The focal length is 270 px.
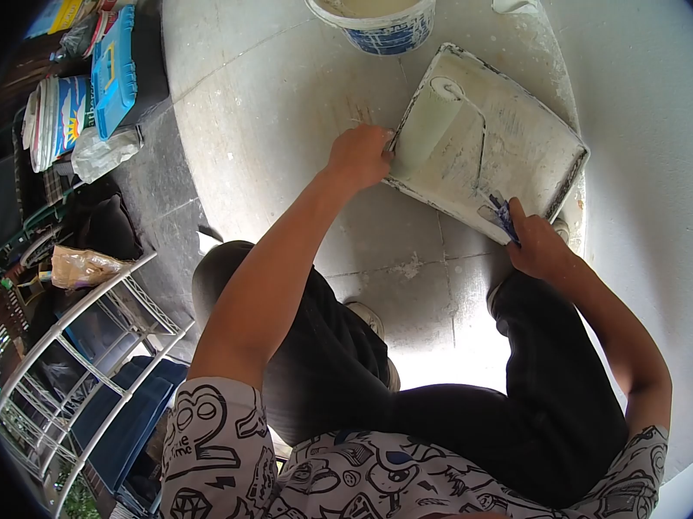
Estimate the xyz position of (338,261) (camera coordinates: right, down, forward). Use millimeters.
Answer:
(-20, 5, 635)

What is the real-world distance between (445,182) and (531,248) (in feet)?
0.73

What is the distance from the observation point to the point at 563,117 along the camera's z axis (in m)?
0.35

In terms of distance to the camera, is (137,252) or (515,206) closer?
(515,206)

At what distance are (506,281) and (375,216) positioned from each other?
31.6 centimetres

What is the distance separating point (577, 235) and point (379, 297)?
52.0 centimetres

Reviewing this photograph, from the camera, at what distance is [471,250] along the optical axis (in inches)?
21.16

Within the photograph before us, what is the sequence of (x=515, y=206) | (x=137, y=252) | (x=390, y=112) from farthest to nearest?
(x=137, y=252), (x=390, y=112), (x=515, y=206)

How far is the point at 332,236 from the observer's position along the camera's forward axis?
0.61m

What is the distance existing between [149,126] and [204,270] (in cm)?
71.7

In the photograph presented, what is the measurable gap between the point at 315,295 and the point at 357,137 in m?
0.22

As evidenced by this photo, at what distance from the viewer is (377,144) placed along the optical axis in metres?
0.34

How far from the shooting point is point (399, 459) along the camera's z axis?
0.20 meters

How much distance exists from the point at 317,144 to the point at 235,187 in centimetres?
24.9

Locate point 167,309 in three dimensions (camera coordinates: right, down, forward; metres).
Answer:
(-0.840, 0.232, 1.022)

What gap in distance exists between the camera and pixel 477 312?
1.979 ft

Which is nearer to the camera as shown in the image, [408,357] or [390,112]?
[390,112]

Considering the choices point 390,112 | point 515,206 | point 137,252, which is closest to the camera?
point 515,206

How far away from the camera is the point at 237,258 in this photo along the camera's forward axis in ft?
1.02

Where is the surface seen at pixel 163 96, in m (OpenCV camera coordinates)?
(-0.541, -0.465, 0.524)

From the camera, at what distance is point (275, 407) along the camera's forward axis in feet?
1.05

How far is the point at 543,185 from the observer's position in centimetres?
40.4
